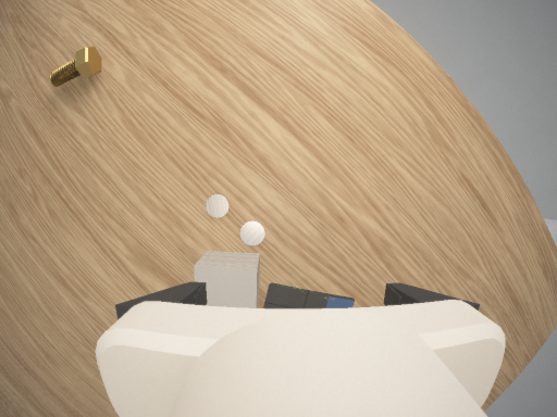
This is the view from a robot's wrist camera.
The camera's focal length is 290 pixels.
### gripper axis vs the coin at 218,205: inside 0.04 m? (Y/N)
N

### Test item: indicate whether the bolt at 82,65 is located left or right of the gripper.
left

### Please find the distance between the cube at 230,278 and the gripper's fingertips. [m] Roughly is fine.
0.08 m

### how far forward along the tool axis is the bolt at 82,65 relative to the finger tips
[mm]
81 mm

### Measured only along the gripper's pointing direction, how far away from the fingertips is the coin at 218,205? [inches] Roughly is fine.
4 in

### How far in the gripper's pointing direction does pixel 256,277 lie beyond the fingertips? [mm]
63 mm

